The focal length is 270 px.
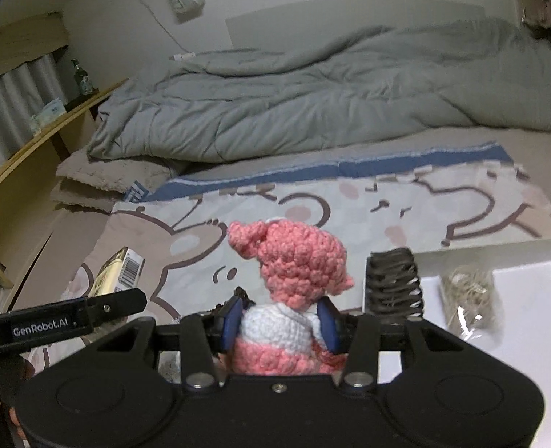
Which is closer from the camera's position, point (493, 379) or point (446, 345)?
point (493, 379)

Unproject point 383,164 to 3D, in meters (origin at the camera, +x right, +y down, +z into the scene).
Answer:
(0.224, -0.126, 0.524)

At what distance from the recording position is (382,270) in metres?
0.289

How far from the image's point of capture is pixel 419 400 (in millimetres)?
42

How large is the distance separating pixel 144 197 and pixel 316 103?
1.662ft

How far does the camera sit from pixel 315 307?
125 mm

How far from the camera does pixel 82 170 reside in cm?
65.4

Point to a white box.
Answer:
[523, 310]

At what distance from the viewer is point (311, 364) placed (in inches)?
4.09

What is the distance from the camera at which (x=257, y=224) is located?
0.132m

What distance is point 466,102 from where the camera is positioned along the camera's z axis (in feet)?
1.756

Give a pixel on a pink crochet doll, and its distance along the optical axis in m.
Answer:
[286,291], 0.125 m

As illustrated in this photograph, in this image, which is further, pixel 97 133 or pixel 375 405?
pixel 97 133

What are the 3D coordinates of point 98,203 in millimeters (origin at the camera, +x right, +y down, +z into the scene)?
(-540, -67, 698)

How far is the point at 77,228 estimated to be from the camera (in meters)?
0.678

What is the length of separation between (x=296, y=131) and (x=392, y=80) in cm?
30.2

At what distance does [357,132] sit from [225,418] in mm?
675

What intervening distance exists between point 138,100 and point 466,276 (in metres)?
0.864
